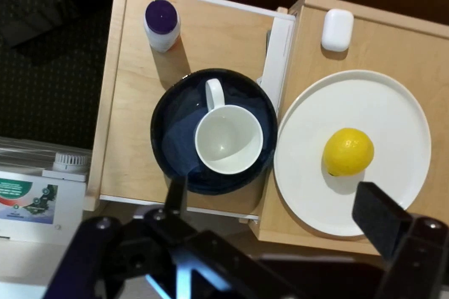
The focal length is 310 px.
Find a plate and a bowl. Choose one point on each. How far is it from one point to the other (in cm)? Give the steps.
Plate: at (395, 110), depth ≈ 49.5 cm
Bowl: at (177, 135), depth ≈ 49.9 cm
Difference across the image ≈ 35.0 cm
Depth difference = 49.9 - 49.5 = 0.4 cm
Total distance = √(difference across the image² + depth difference²) = √(35.0² + 0.4²) = 35.0 cm
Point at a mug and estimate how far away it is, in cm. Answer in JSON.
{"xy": [228, 139], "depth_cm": 47.4}
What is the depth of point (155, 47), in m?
0.47
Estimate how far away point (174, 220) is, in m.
0.11
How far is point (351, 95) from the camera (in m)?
0.48
